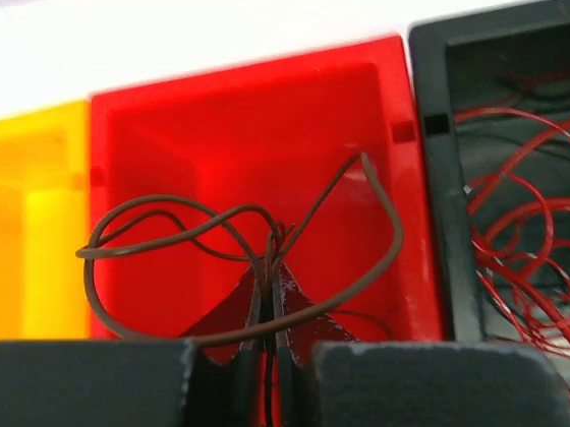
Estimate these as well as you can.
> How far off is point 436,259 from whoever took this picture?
~0.115 m
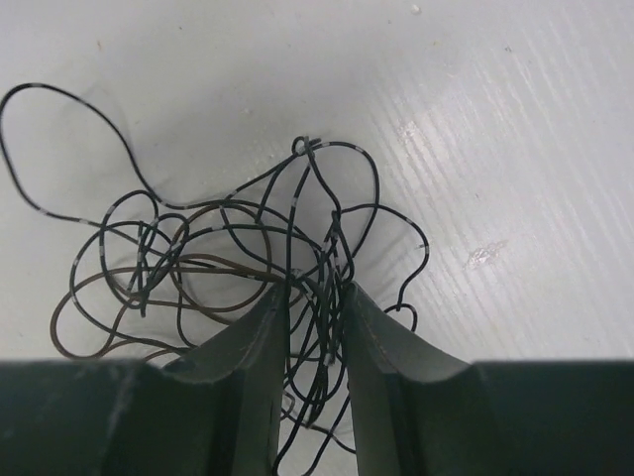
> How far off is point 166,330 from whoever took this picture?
~0.166 m
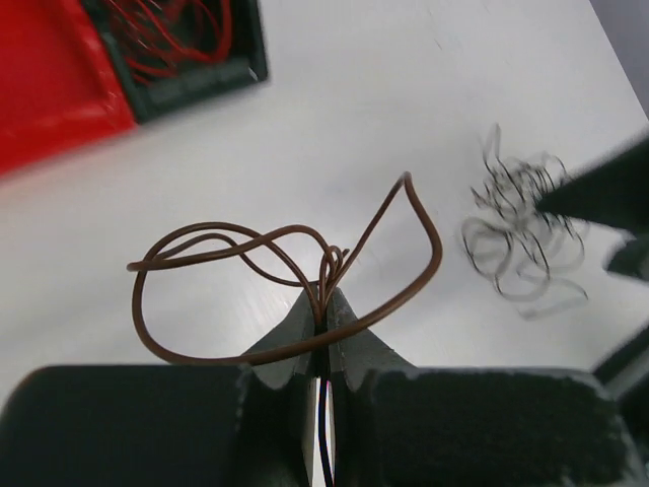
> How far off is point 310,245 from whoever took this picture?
~0.363 m
